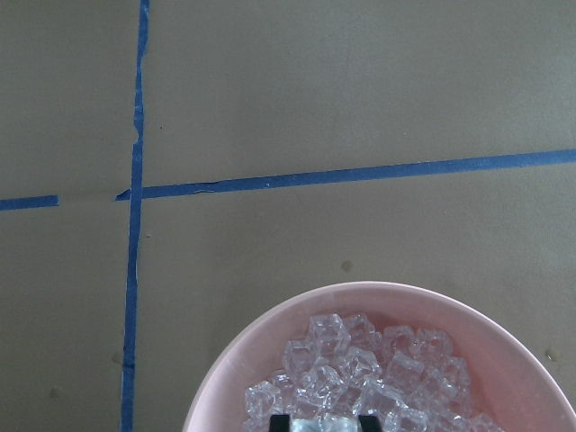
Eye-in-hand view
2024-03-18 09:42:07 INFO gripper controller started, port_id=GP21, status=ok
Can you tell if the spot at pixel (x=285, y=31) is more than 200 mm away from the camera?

Yes

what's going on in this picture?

a pink bowl of clear, ice-like chunks sits on a grayish-brown surface marked with blue tape lines, with the tip of a gripper at the bottom edge.

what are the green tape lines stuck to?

the tape is blue, and it's on a grayish-brown surface

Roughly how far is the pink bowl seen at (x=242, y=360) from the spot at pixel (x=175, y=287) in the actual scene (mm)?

117 mm

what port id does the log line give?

GP21

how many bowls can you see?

just one

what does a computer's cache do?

it keeps recently or often used data close by so it can be reached faster.

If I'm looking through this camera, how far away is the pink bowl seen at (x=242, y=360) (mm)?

241 mm

